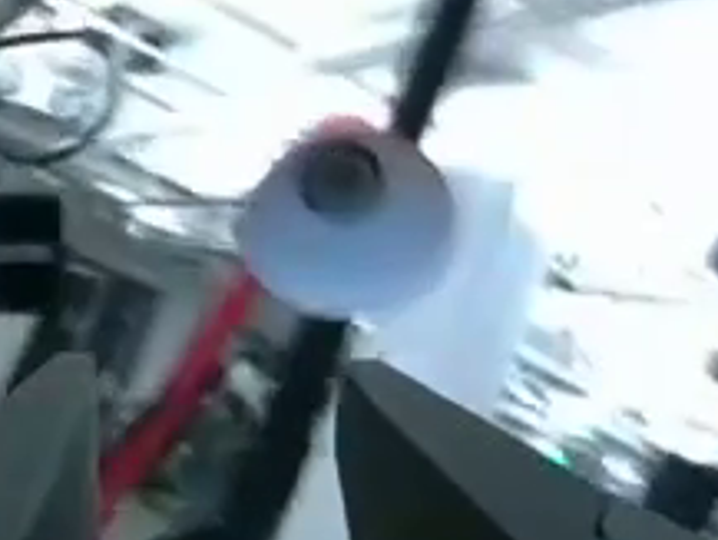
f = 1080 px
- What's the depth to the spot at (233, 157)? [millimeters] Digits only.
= 4171
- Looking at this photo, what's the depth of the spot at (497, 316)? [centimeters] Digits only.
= 378.0
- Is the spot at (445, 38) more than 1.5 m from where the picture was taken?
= No
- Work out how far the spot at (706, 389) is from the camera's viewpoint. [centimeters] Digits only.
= 398.3
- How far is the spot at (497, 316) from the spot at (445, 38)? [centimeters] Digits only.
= 309.8
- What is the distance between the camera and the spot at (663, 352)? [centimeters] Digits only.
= 407.4
